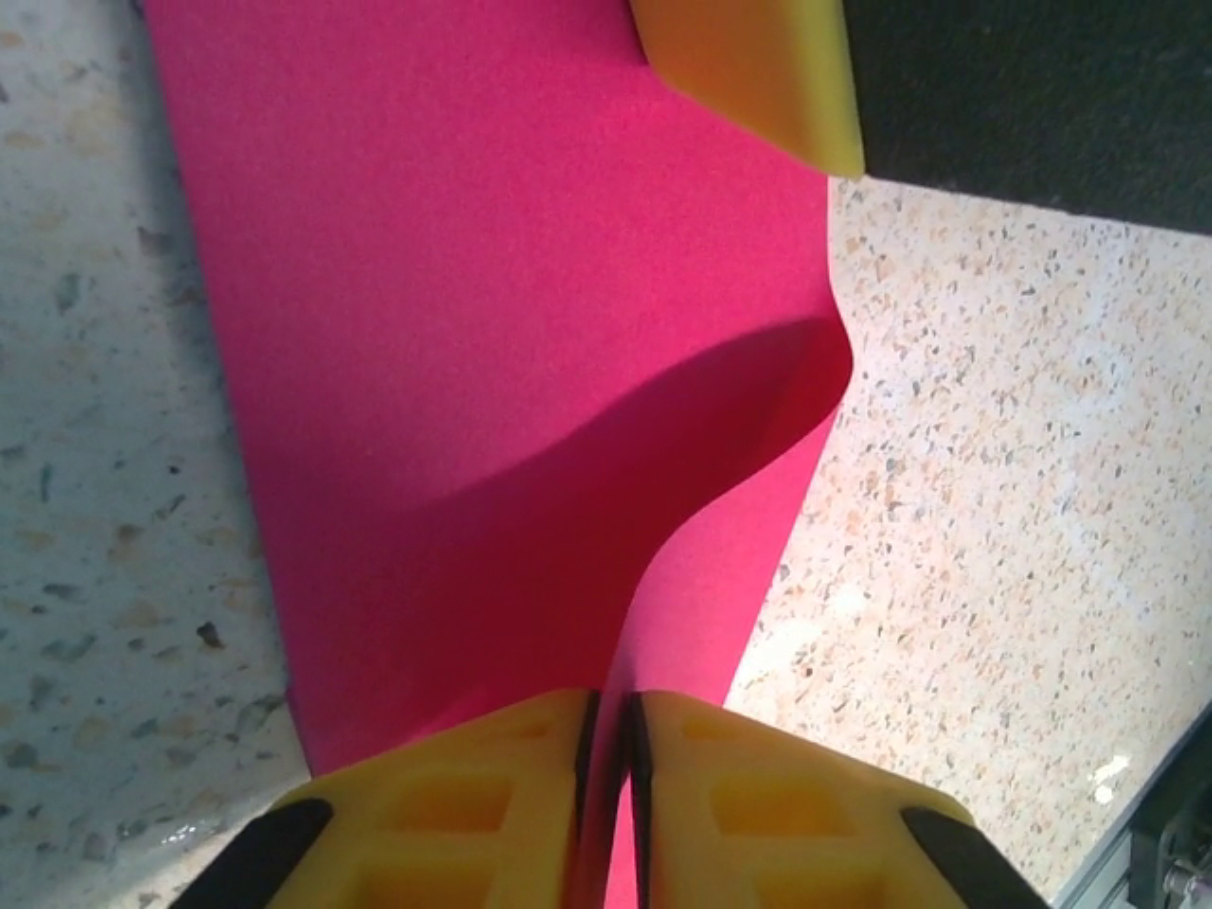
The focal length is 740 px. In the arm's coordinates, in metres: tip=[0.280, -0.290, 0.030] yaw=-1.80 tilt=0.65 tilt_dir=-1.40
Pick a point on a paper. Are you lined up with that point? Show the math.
Paper: pixel (472, 339)
Going straight down, the gripper lands at: (615, 724)
Gap right in the image ≈ -0.009 m
Gap up in the image ≈ 0.047 m
Image right, in the arm's axes = (cos(yaw), sin(yaw)) = (cos(-1.80), sin(-1.80)) = (-0.227, -0.974)
Image up, in the arm's axes = (-sin(yaw), cos(yaw)) = (0.974, -0.227)
Move = gap right × image right + gap up × image up = -0.009 × (-0.227, -0.974) + 0.047 × (0.974, -0.227) = (0.048, -0.002) m
Goal = tip + move = (0.280, -0.290) + (0.048, -0.002) = (0.328, -0.292) m
Length of the move = √(0.048² + (-0.002)²) = 0.048 m
Lined up (within 0.02 m)? 0.048 ≥ 0.02, so no
